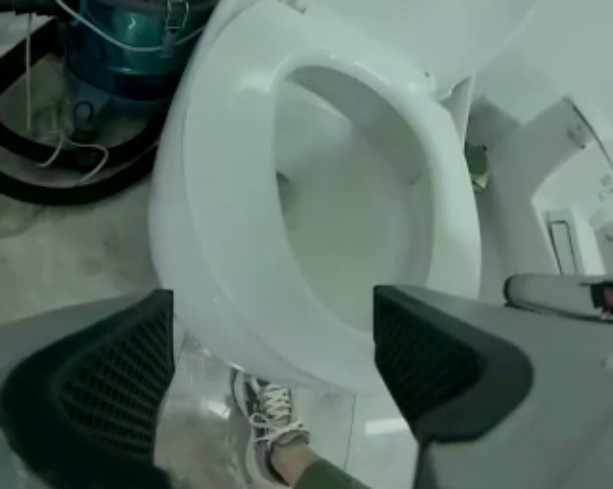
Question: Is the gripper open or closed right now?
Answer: The gripper is open, with a wide gap between its jaws.

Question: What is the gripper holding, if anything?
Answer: Nothing.

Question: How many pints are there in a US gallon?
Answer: 8 pints

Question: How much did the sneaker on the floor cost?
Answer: The photo can't tell me that.

Question: What's the range from the camera to the spot at (221,183)? Roughly is fine.
Answer: 0.19 m.

